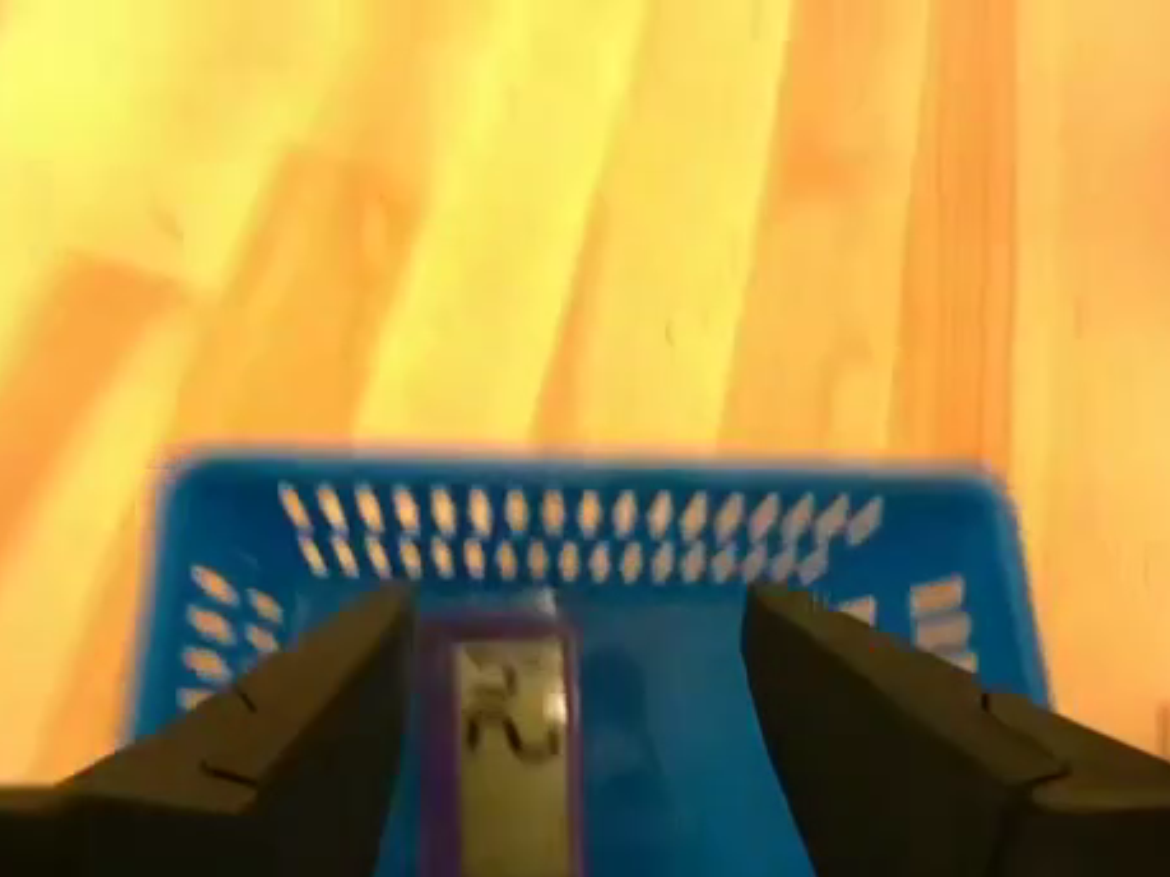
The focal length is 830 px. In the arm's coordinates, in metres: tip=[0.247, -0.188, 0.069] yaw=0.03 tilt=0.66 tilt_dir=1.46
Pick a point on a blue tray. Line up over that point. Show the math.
Blue tray: pixel (630, 544)
Where the gripper would land: (524, 653)
Offset right in the image ≈ 0.022 m
Offset up in the image ≈ 0.022 m
Image right, in the arm's axes = (cos(yaw), sin(yaw)) = (cos(0.03), sin(0.03)) = (1.000, 0.030)
Image up, in the arm's axes = (-sin(yaw), cos(yaw)) = (-0.030, 1.000)
Move = offset right × image right + offset up × image up = 0.022 × (1.000, 0.030) + 0.022 × (-0.030, 1.000) = (0.021, 0.023) m
Goal = tip + move = (0.247, -0.188) + (0.021, 0.023) = (0.268, -0.165) m
Distance to move = √(0.021² + 0.023²) = 0.031 m
Already lined up (within 0.02 m)? 0.031 ≥ 0.02, so no
